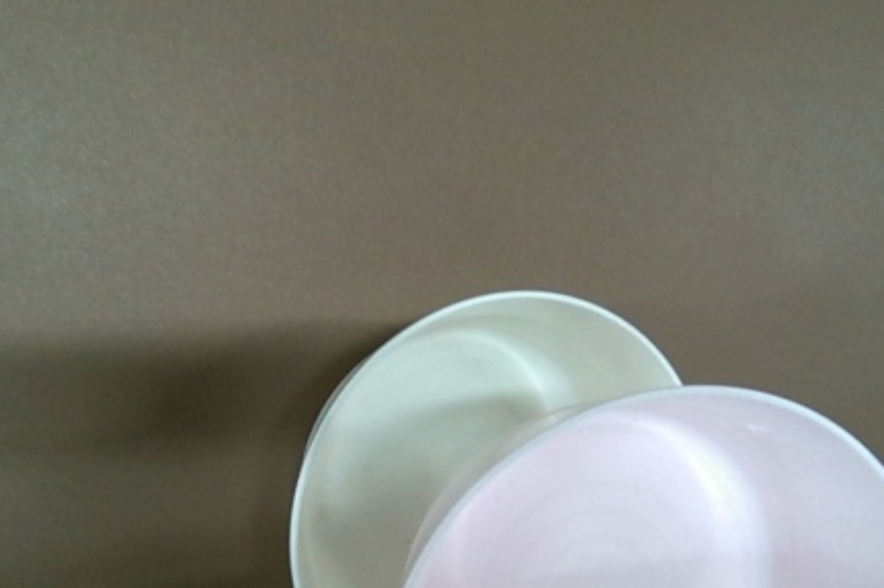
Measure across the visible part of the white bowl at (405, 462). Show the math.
Physical size ~ 11.9 cm
Opposite edges: (290, 566), (598, 308)
Size in the image = sqrt((598 - 290)**2 + (566 - 308)**2) = 402 px
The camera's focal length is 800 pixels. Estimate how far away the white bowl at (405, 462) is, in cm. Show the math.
Distance from the camera = focal length * physical size / size in the image = 800 * 11.9 / 402 = 23.7 cm
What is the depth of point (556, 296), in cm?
24.1
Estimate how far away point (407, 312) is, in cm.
23.5
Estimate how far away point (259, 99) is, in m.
0.211
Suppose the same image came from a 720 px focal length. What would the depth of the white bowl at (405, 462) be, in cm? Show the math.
Distance from the camera = focal length * physical size / size in the image = 720 * 11.9 / 402 = 21.3 cm
